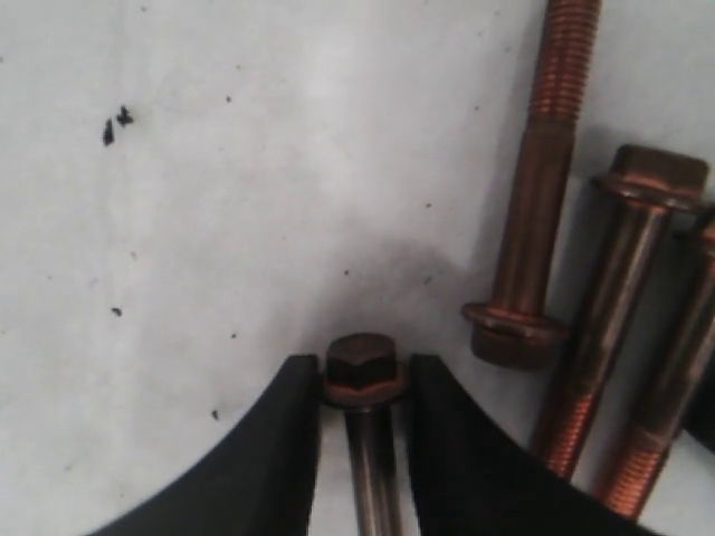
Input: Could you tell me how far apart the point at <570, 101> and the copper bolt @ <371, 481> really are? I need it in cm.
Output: 8.2 centimeters
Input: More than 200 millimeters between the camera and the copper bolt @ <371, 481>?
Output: no
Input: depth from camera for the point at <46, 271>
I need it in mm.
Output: 128 millimeters
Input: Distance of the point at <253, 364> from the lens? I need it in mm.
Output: 127 millimeters
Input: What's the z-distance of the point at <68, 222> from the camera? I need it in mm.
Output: 125 millimeters
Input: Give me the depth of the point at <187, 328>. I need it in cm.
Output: 12.7 centimeters
